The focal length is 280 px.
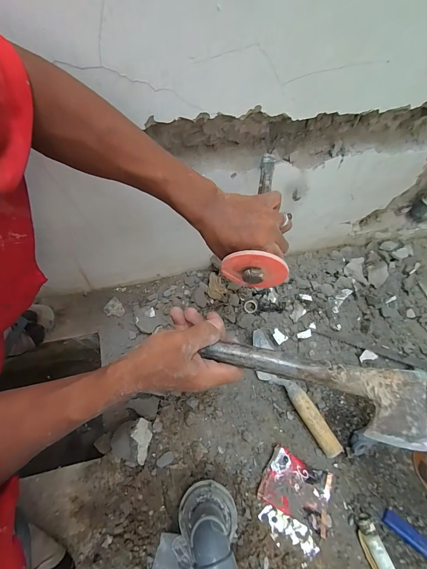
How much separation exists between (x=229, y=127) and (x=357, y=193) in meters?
0.292

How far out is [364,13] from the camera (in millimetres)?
302

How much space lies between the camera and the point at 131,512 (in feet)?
1.437

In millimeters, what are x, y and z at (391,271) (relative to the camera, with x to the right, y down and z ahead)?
(420, -32, 698)

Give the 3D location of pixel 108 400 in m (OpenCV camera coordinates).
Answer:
(-0.101, 0.110, 0.260)

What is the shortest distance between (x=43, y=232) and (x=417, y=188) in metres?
0.769

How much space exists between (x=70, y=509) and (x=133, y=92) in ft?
1.998

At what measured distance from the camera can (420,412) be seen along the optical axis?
243 mm

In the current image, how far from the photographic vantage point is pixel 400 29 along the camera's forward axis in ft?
1.071

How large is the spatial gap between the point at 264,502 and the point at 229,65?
2.054 feet

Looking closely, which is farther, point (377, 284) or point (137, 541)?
point (377, 284)

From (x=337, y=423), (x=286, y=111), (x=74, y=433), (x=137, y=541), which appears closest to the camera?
(x=286, y=111)

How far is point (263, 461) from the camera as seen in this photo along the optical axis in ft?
1.613

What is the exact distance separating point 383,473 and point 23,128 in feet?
2.298

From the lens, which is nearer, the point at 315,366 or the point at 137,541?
the point at 315,366

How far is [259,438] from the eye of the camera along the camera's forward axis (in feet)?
1.672

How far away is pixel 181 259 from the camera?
23.47 inches

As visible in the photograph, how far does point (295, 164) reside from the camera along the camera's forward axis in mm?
458

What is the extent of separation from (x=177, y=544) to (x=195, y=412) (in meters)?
0.189

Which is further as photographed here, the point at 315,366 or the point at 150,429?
the point at 150,429

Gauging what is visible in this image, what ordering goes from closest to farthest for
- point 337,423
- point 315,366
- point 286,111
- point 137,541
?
point 315,366 < point 286,111 < point 137,541 < point 337,423

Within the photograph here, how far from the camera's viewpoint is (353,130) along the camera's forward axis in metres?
0.471

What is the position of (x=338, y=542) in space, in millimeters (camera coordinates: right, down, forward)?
(193, 401, 454)
